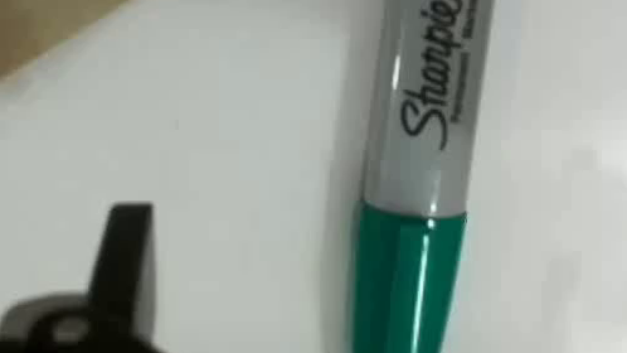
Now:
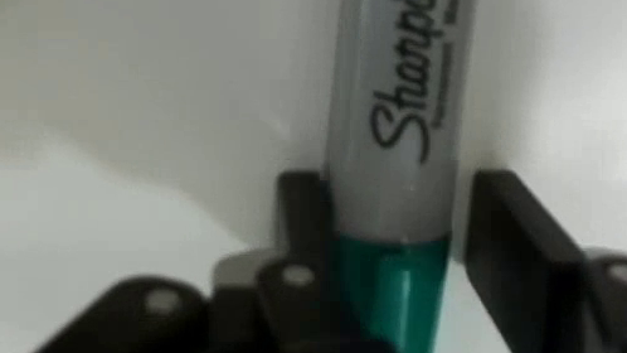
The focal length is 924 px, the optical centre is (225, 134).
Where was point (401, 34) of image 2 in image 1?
[427, 44]
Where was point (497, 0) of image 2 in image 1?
[511, 20]
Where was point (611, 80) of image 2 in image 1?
[605, 83]
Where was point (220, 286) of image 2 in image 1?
on the gripper
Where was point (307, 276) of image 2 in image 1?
on the gripper
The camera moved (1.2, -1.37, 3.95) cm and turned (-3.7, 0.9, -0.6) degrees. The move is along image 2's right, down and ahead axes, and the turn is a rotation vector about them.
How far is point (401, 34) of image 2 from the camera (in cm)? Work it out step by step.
Match in image 1: (427, 44)
Lens distortion: small
Without the rotation = (427, 44) rotated by (3.7, -0.9, 0.6) degrees = (415, -14)
Parallax in y = -14 − 34 = -48 px
Pixels from centre = -14 − 134 = -148 px
Depth = (focal length × move down − pixels from centre × move ahead) ÷ parallax = (924 × (-1.37) − (-148) × 3.95) ÷ (-48) = (-1265.88 − (-584.6)) ÷ (-48) = -681.28 ÷ (-48) = 14.2 cm
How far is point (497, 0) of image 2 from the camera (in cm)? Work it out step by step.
Match in image 1: (511, 20)
Lens distortion: small
Without the rotation = (511, 20) rotated by (3.7, -0.9, 0.6) degrees = (499, -37)
Parallax in y = -37 − 0 = -37 px
Pixels from centre = -37 − 134 = -171 px
Depth = (focal length × move down − pixels from centre × move ahead) ÷ parallax = (924 × (-1.37) − (-171) × 3.95) ÷ (-37) = (-1265.88 − (-675.45)) ÷ (-37) = -590.43 ÷ (-37) = 16.0 cm
